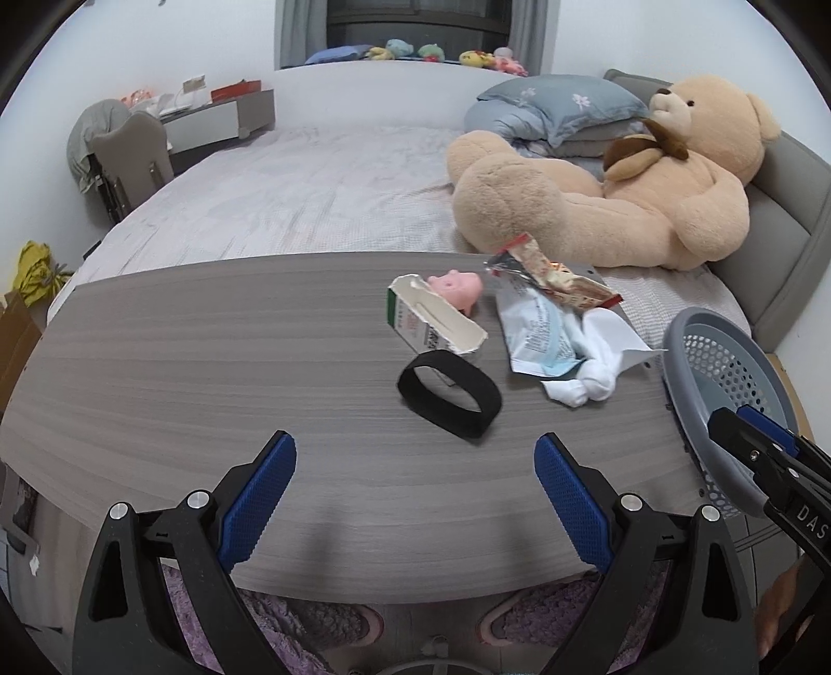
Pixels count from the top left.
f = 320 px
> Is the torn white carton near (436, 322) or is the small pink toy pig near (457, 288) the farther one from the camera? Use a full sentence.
Of the torn white carton near (436, 322) and the small pink toy pig near (457, 288), the one sitting further away is the small pink toy pig.
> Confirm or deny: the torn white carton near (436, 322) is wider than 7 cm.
Nope.
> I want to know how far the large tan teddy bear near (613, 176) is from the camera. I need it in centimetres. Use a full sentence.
The camera is separated from the large tan teddy bear near (613, 176) by 61.9 cm.
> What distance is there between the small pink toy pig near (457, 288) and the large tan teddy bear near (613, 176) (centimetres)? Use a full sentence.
As the crow flies, the small pink toy pig near (457, 288) to the large tan teddy bear near (613, 176) is 72.1 cm.
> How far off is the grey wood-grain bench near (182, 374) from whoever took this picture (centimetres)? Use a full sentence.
Seen from the camera, the grey wood-grain bench near (182, 374) lies at a depth of 20.6 cm.
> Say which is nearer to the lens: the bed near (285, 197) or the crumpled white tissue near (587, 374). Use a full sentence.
Looking at the bed near (285, 197) and the crumpled white tissue near (587, 374), the camera sits closer to the crumpled white tissue.
